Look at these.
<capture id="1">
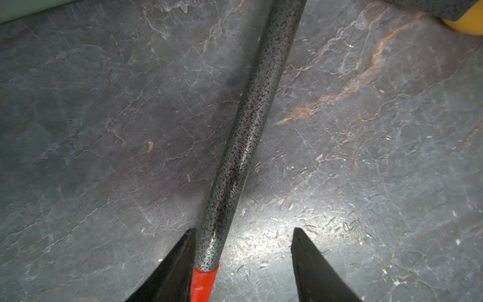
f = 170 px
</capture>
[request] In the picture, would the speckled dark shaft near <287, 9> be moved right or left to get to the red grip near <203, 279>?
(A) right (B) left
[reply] B
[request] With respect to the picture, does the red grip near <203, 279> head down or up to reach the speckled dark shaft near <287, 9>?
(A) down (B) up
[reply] B
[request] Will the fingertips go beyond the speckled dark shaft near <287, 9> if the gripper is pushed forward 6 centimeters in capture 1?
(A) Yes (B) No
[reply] B
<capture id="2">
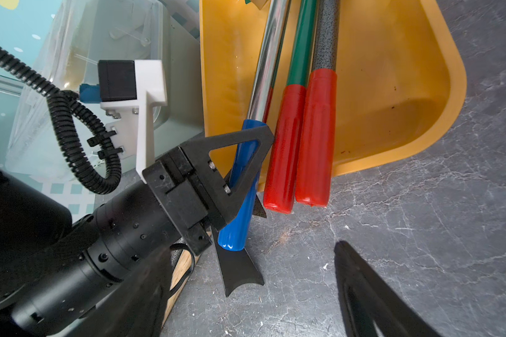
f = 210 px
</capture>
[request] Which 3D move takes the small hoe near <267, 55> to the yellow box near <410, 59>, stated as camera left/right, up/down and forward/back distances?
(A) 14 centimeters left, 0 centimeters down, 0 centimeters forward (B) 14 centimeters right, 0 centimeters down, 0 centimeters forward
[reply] B
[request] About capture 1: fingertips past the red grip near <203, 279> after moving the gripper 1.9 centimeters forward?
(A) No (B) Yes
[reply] B
